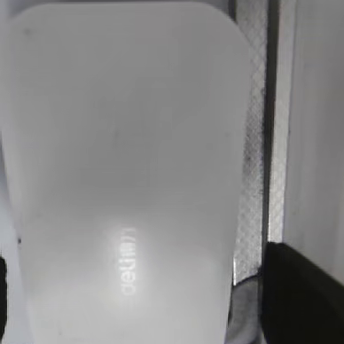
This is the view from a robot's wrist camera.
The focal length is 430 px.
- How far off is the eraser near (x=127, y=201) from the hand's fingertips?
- 2.1 centimeters
